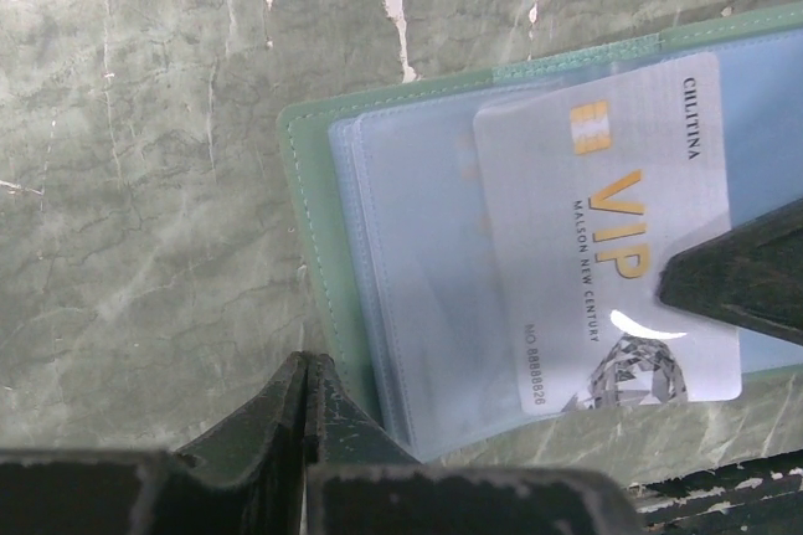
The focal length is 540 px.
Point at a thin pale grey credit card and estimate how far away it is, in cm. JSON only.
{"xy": [601, 154], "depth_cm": 13.2}
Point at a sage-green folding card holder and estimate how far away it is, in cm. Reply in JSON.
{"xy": [732, 36], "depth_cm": 14.5}
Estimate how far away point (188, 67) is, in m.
0.128
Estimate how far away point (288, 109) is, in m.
0.134
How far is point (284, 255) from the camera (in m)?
0.144
